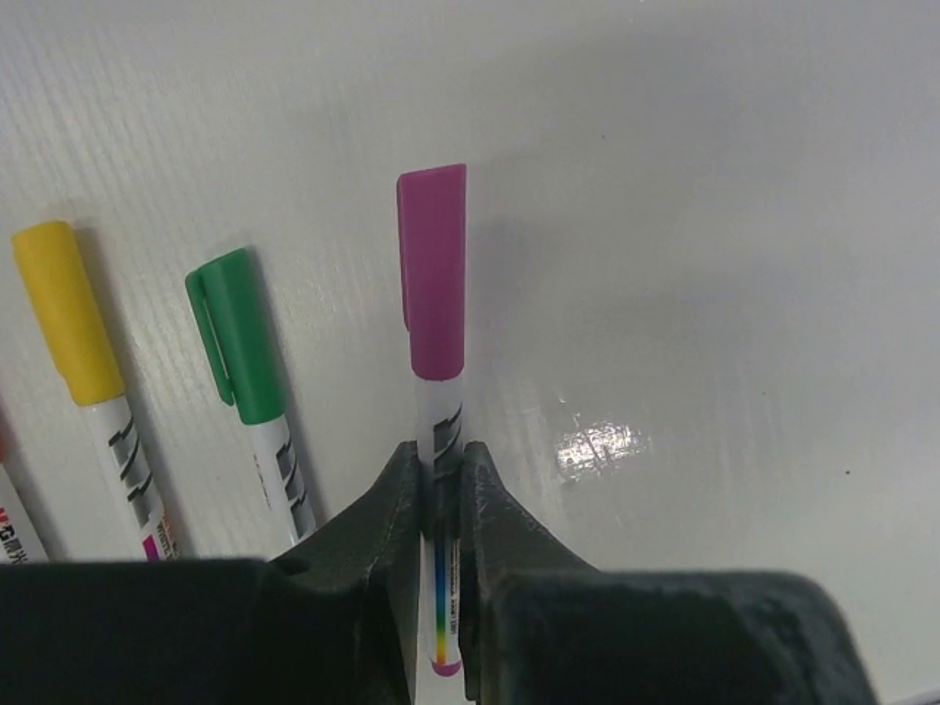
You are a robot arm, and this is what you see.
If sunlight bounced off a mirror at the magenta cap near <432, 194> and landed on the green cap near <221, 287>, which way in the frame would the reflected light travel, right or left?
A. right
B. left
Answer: B. left
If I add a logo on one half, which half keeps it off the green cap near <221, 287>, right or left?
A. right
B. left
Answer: A. right
